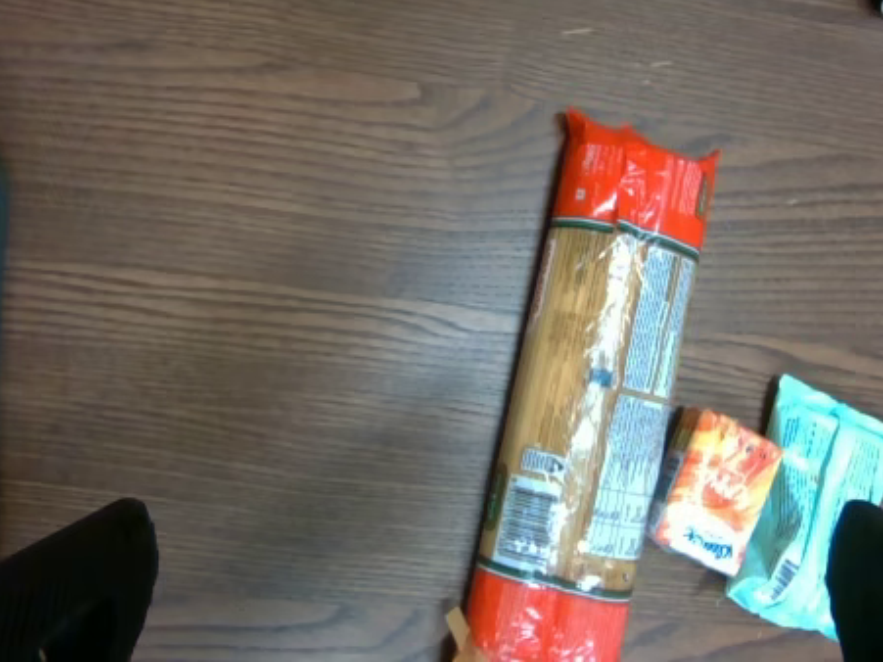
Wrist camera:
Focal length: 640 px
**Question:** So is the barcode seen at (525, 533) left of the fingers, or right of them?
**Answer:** right

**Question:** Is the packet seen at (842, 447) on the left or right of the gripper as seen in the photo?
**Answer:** right

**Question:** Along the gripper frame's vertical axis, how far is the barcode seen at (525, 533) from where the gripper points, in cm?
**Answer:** 16.6 centimetres down

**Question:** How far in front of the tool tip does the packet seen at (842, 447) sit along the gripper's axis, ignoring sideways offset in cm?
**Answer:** 21.0 centimetres

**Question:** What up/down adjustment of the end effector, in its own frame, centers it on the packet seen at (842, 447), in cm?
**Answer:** 14.8 centimetres down

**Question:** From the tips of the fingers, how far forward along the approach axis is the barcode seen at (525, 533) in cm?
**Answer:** 16.4 centimetres

